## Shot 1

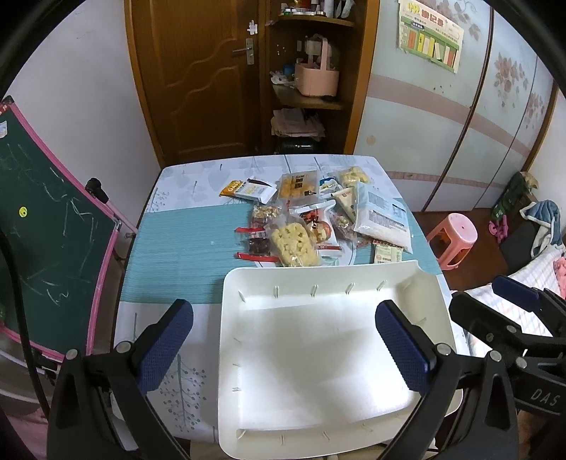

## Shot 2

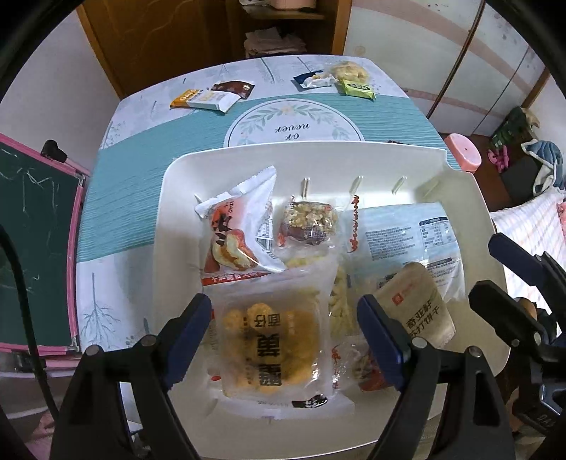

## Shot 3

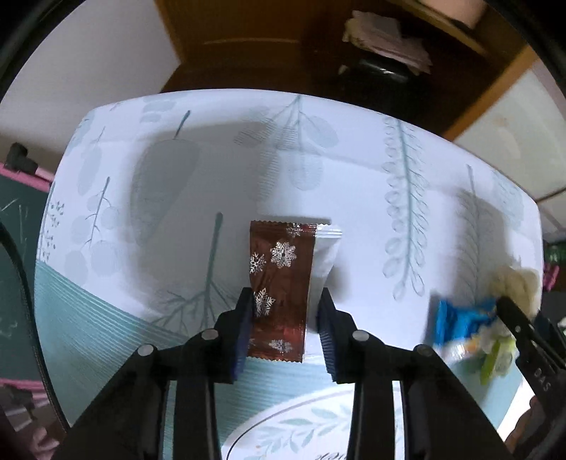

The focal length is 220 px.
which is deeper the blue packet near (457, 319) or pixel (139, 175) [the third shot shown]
Given the blue packet near (457, 319) and pixel (139, 175), the farther one from the lens is pixel (139, 175).
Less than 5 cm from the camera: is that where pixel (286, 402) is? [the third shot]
no
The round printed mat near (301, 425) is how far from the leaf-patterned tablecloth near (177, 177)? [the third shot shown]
As the crow flies, the leaf-patterned tablecloth near (177, 177) to the round printed mat near (301, 425) is 19.5 cm.
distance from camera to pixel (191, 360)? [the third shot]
In camera coordinates, pixel (191, 360) has a depth of 6.2 cm.
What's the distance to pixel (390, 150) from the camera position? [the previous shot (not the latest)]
In camera coordinates, pixel (390, 150) has a depth of 18.1 cm.
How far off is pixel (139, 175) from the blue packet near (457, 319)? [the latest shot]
A straight line from the blue packet near (457, 319) to pixel (139, 175) would be 26.2 cm long.
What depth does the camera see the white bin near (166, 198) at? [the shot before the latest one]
Seen from the camera, the white bin near (166, 198) lies at a depth of 15.6 cm.
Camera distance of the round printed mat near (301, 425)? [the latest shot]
Looking through the camera, the round printed mat near (301, 425) is about 10.9 cm away.
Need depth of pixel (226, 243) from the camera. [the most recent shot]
In camera coordinates, pixel (226, 243) has a depth of 13.0 cm.
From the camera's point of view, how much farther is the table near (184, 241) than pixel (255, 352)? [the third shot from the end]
The offset in depth of the table near (184, 241) relative to pixel (255, 352) is 11.8 cm.
